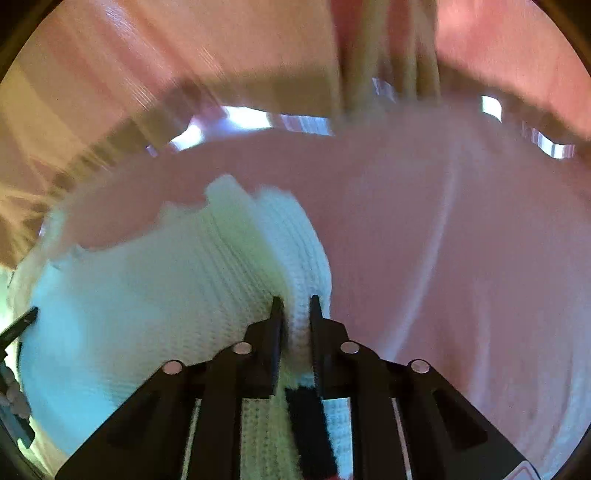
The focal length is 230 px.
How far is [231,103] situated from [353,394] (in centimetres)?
28.0

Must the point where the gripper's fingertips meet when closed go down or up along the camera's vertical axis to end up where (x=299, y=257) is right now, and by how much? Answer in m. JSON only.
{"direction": "up", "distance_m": 0.031}

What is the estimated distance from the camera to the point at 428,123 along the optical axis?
205 mm

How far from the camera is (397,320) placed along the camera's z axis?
13.2 cm

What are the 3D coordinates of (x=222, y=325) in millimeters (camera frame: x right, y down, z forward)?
(-44, 47, 125)

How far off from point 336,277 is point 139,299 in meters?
0.147

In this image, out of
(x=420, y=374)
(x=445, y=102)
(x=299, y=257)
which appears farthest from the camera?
(x=445, y=102)

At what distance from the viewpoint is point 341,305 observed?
14.3 centimetres

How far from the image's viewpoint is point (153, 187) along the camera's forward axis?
0.229 meters

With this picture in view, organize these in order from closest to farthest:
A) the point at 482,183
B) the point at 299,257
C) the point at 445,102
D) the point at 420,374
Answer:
the point at 420,374, the point at 299,257, the point at 482,183, the point at 445,102

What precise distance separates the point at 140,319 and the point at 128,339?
20 millimetres

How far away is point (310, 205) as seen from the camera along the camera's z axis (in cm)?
18.1

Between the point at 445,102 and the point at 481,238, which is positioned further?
the point at 445,102

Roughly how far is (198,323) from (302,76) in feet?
0.737

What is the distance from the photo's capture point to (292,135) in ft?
0.727

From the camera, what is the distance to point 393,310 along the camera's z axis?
0.443ft

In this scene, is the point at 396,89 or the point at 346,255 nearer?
the point at 346,255

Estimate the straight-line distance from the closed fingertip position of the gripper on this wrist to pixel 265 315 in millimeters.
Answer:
21

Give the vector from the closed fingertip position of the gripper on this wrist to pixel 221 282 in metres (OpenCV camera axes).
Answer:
(-0.048, -0.015, 0.006)

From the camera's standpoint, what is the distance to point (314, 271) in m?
0.123

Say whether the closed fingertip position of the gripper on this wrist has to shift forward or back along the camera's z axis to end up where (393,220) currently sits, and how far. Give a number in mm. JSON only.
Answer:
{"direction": "forward", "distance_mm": 34}

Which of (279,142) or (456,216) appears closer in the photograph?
(456,216)

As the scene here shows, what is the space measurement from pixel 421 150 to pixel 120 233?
340 mm

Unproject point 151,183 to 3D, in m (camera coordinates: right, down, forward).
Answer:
(-0.180, -0.078, 0.233)

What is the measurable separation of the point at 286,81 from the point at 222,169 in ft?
0.365

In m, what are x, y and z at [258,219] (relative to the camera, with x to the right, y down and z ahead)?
(-0.023, -0.016, 0.133)

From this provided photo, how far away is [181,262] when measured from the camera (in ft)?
0.486
